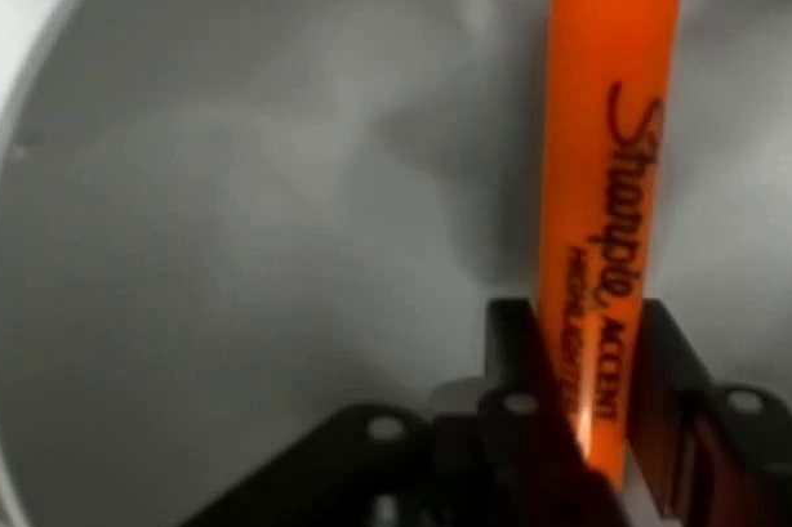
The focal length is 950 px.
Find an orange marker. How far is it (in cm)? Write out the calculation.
Location: (615, 7)
Edges: (543, 220), (650, 229)
Apparent size = sqrt((650 - 543)^2 + (229 - 220)^2) = 107 px
Actual size ≈ 1.6 cm
Depth = focal length * actual size / apparent size = 950 * 1.6 / 107 = 14.2 cm
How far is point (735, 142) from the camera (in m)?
0.177
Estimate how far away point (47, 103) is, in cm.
11.5
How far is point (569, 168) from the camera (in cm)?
14.0
